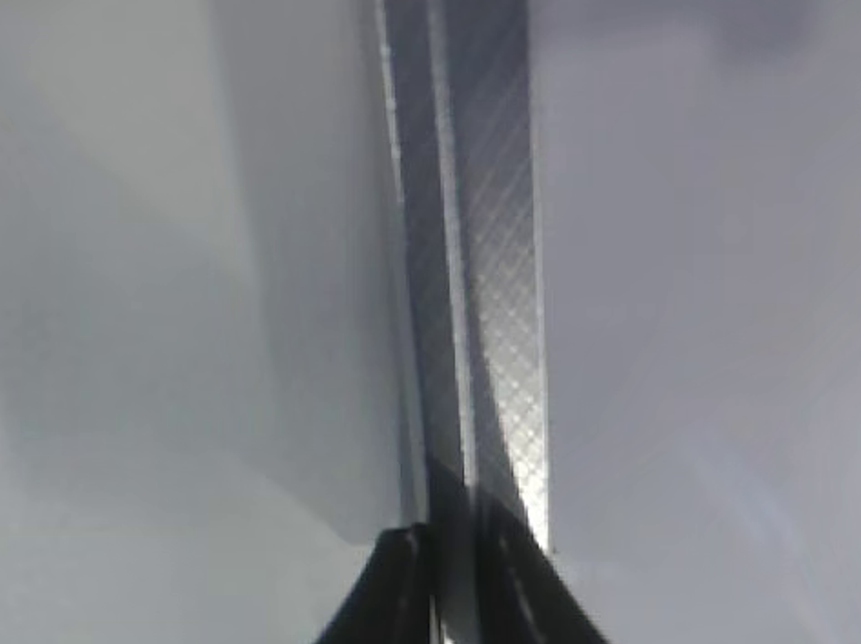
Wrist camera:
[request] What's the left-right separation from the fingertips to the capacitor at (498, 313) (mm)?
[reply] not found
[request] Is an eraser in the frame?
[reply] no
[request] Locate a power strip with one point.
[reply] not visible
